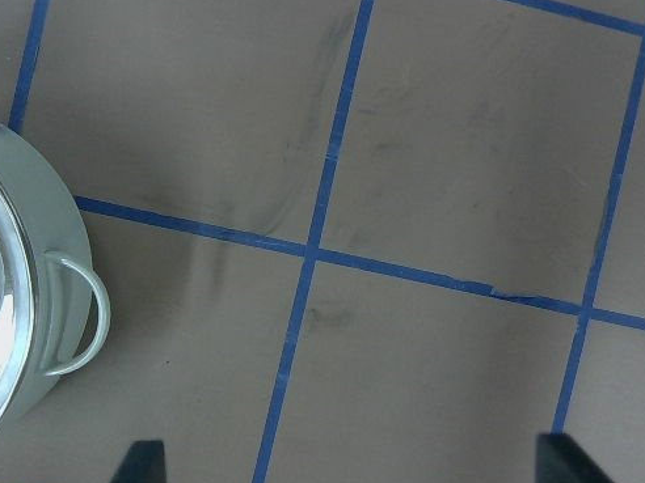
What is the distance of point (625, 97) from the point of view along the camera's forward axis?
508 millimetres

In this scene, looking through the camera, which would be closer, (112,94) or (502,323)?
(112,94)

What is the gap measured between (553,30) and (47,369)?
0.45m

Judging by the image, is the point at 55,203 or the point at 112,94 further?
the point at 112,94

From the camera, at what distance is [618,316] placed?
20.55 inches

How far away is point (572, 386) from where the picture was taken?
52.2cm

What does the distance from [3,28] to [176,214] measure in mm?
191

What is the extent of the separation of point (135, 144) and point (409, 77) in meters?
0.22

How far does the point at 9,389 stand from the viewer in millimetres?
340

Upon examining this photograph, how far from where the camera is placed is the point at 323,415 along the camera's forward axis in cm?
49.9

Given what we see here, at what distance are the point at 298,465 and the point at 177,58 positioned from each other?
13.38 inches

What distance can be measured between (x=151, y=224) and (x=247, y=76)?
0.454 ft

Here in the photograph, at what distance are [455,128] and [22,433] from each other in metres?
0.42

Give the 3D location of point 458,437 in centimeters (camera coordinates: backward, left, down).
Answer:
(-51.4, -11.3, 16.4)

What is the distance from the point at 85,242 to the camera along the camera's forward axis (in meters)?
0.43

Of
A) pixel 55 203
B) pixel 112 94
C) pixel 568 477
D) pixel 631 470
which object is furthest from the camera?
pixel 631 470

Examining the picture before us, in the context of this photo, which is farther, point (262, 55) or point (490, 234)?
point (490, 234)

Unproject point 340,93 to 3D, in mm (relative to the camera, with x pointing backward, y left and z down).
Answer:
(-480, -14, -118)

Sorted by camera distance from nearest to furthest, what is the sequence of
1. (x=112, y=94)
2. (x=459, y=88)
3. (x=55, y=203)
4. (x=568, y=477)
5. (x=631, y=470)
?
1. (x=568, y=477)
2. (x=55, y=203)
3. (x=112, y=94)
4. (x=459, y=88)
5. (x=631, y=470)

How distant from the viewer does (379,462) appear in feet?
1.67

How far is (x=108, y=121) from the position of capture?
46.1 centimetres

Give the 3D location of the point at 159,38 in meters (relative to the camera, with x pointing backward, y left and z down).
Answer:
(-0.460, 0.126, -0.157)

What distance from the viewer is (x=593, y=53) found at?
50.1 cm
